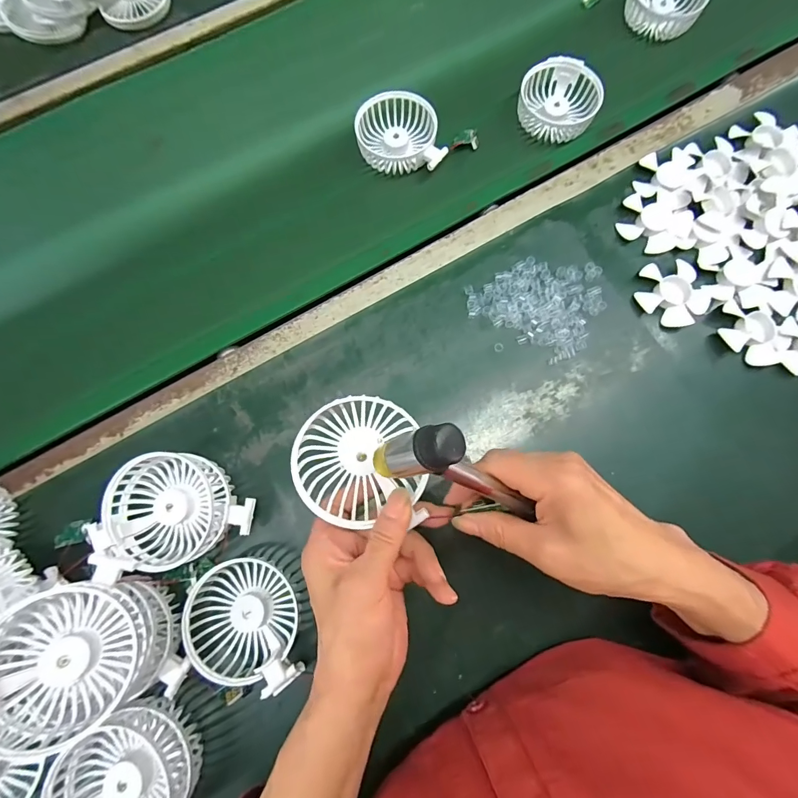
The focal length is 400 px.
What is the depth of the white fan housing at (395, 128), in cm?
45.2
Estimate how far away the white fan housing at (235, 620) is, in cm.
32.3
